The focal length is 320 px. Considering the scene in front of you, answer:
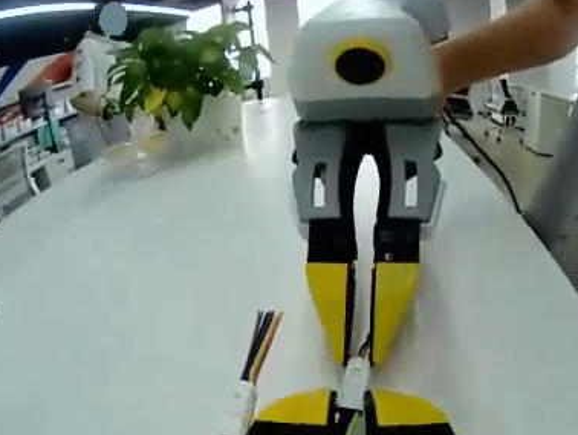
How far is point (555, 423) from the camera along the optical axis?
0.090 meters

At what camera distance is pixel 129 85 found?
0.639m

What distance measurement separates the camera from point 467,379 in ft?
0.439

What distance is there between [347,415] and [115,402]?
5.90 inches

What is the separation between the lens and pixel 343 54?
130mm

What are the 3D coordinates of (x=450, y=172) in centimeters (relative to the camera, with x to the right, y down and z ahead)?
(21.7, -6.5, 39.8)

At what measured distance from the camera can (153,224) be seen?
1.300 feet

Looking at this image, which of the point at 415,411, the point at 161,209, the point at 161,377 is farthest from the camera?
the point at 161,209

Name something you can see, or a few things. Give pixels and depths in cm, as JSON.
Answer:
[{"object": "white bench", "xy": [98, 319], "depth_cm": 23.6}]

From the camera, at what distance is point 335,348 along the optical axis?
13.7 centimetres

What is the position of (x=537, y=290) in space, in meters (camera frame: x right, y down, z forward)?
(0.174, 0.051, 0.174)

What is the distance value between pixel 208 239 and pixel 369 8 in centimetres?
26.5

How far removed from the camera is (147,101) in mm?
606

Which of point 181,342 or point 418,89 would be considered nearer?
point 418,89

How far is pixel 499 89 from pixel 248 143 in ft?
13.897

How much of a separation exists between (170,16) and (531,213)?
22.457ft

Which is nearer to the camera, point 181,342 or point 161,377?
point 161,377

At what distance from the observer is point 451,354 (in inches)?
5.97
